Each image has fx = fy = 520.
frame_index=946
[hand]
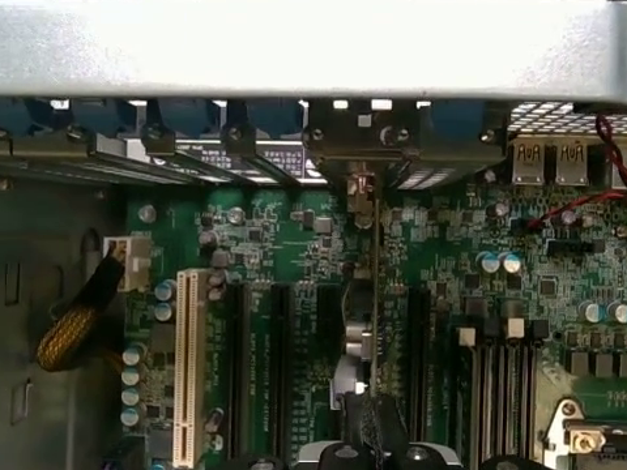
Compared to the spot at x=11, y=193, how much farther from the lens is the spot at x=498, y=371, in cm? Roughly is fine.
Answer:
5 cm
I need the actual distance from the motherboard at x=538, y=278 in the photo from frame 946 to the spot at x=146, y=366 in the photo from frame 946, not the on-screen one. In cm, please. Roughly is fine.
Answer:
18 cm
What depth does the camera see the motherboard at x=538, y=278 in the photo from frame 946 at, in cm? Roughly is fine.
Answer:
23 cm
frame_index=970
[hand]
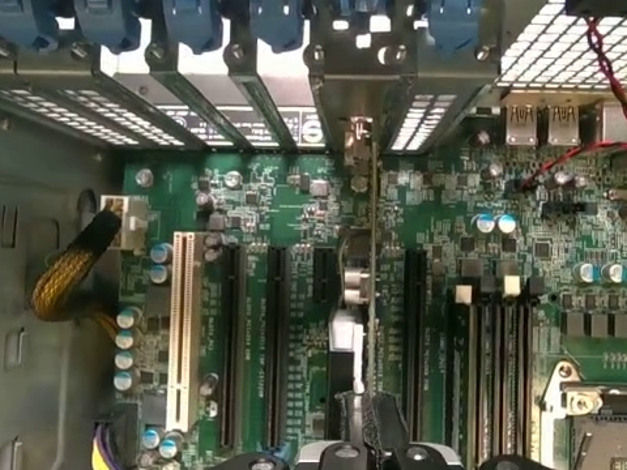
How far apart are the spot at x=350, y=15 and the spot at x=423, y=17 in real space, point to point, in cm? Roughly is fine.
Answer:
2 cm
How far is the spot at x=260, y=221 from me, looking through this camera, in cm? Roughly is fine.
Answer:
24 cm
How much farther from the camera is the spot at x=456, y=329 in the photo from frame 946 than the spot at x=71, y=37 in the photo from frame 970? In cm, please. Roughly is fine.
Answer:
9 cm
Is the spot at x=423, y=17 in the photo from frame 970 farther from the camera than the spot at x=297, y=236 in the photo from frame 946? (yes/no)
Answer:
no
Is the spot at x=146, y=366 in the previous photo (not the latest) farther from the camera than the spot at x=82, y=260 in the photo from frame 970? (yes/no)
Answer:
yes
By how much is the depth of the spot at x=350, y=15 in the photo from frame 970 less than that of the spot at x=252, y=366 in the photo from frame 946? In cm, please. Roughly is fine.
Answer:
12 cm
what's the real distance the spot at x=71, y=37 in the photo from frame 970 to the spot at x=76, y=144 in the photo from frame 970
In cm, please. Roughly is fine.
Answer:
9 cm
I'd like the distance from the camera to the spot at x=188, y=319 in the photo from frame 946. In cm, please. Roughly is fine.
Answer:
23 cm
